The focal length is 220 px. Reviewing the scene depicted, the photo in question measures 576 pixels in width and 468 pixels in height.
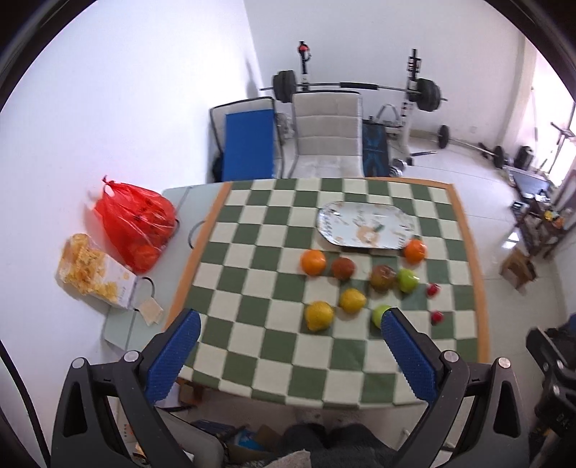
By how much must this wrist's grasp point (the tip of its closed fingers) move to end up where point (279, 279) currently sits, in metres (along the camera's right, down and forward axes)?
(-0.026, 0.054, 0.426)

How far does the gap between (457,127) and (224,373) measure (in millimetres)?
3017

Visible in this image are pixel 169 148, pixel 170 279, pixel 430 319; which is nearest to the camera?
pixel 430 319

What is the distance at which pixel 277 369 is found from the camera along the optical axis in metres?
0.433

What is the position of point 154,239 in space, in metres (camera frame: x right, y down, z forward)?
(-0.437, -0.016, 0.620)

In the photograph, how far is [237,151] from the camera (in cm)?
115.4

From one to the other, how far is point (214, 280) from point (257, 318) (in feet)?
0.556

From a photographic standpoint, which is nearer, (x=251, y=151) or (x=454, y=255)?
(x=454, y=255)

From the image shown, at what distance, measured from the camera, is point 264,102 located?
106.5 centimetres

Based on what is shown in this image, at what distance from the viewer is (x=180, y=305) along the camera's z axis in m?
0.547

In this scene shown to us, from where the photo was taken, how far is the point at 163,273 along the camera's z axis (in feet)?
2.021

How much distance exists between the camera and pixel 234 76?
1.307m

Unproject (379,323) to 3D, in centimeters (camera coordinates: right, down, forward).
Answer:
(19.4, 17.0, 42.8)

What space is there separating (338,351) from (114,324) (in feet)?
2.299

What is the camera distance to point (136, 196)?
0.580 metres

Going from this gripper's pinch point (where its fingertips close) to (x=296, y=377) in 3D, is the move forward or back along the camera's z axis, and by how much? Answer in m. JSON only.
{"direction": "forward", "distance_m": 0.289}

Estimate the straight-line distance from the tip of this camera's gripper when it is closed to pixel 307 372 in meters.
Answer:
0.381

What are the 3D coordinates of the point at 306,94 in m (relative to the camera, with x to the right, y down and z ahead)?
(0.091, -0.827, 1.016)

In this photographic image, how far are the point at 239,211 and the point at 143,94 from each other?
0.687 metres

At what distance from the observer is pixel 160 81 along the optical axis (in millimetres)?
664

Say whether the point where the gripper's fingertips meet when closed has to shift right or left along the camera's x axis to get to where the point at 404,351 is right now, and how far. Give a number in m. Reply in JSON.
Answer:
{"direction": "right", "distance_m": 0.054}

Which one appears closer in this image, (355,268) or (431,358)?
(431,358)

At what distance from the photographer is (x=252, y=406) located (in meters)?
0.929

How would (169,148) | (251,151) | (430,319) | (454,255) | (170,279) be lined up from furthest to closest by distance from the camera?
(251,151), (169,148), (170,279), (454,255), (430,319)

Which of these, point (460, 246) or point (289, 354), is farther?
point (460, 246)

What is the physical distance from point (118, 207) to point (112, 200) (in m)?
0.033

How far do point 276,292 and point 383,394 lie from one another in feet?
1.169
